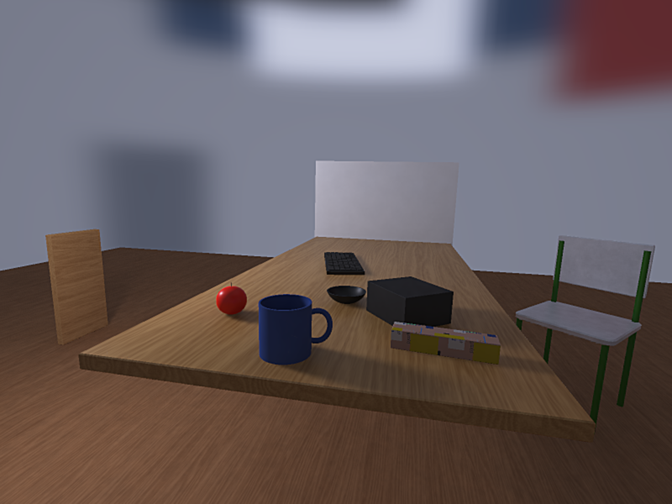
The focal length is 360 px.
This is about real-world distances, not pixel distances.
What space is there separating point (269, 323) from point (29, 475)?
145.4 cm

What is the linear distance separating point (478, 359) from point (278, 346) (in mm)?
340

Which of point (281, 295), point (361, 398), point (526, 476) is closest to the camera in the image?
point (361, 398)

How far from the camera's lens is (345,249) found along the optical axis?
5.608ft

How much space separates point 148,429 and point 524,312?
6.291 feet

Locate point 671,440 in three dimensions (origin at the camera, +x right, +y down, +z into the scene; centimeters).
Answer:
(151.0, 84.8, 159.8)

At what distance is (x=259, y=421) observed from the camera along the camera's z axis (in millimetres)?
1657

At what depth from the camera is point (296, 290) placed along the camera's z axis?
1010 millimetres

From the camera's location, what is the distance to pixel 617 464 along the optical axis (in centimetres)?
144.9

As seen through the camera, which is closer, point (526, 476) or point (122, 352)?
point (122, 352)

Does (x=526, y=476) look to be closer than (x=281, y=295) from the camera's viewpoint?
No

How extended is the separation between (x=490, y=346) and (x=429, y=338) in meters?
0.10

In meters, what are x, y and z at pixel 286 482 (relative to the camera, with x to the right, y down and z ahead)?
(-0.182, 0.854, 1.316)

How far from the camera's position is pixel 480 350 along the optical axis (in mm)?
606

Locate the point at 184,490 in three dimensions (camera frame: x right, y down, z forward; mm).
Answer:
(-541, 853, 1268)

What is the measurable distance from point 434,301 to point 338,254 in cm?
78.0

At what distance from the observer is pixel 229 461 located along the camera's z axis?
1.41 meters

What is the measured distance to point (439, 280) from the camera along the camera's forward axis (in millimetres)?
1169

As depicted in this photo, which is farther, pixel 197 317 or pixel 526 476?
pixel 526 476

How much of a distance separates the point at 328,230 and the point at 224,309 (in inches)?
55.06

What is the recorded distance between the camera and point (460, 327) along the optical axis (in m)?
0.77

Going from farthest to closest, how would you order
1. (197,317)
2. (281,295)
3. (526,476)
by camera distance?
(526,476) → (197,317) → (281,295)

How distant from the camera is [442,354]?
62.6 cm
